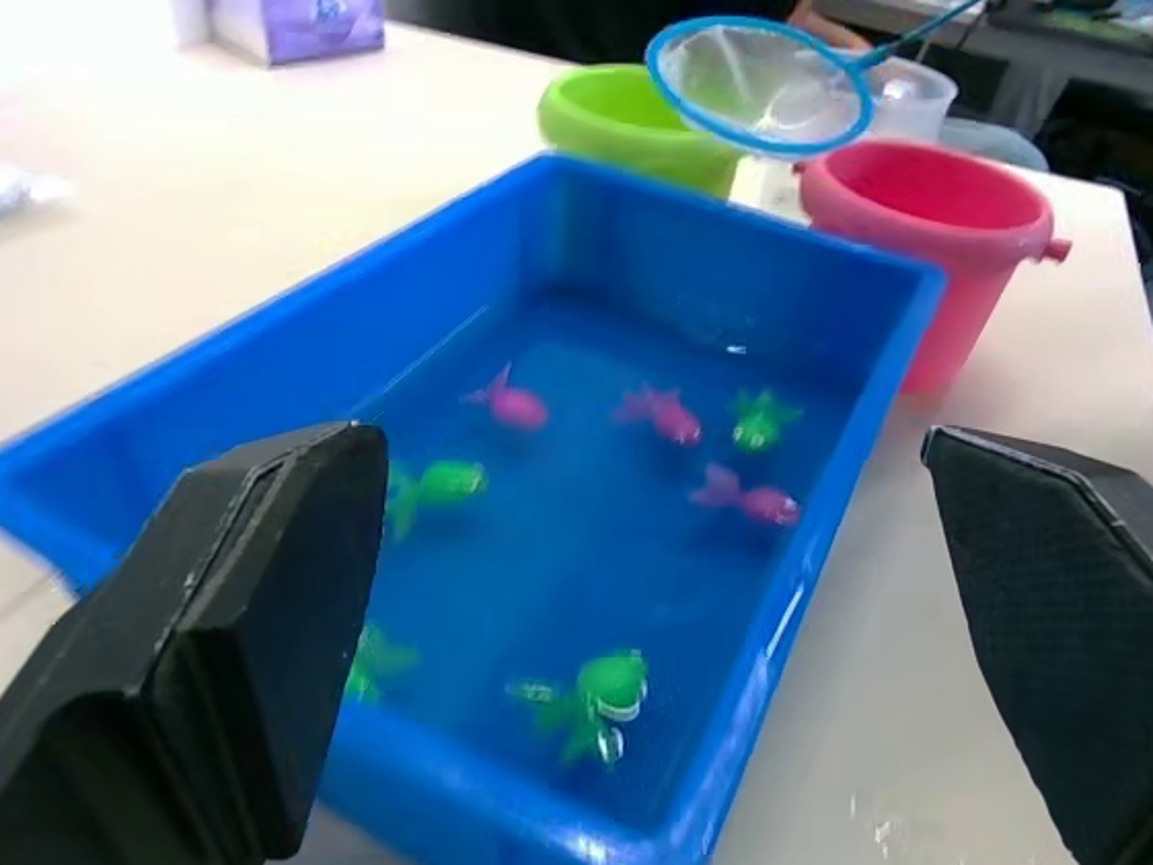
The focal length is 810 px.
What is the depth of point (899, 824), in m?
0.23
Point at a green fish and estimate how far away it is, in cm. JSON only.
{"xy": [763, 420], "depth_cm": 34.7}
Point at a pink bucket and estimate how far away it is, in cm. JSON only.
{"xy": [940, 206], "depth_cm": 40.4}
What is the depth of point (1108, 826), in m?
0.07
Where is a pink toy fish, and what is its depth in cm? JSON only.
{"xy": [671, 420], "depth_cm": 34.3}
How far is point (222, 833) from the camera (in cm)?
6.3
